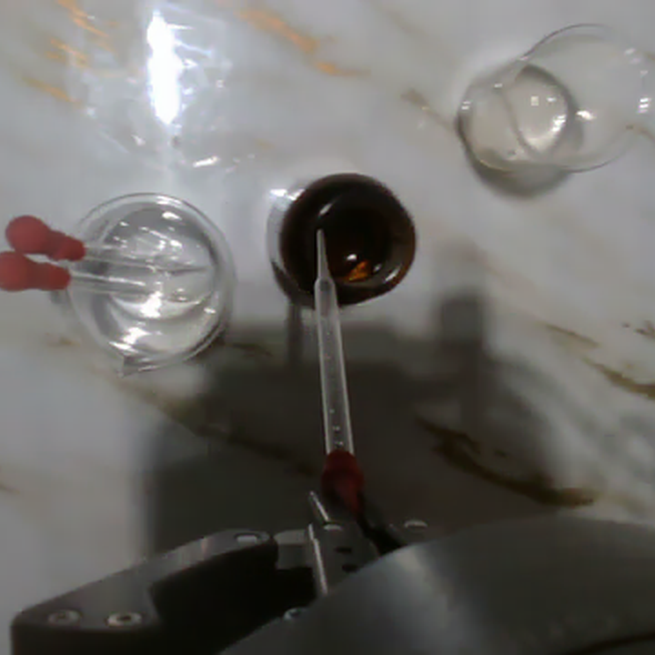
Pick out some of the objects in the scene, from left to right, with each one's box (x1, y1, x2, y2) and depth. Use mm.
- clear glass beaker: [56, 193, 235, 375], 418 mm
- brown glass bottle: [278, 175, 417, 304], 323 mm
- clear glass beaker: [458, 25, 651, 171], 407 mm

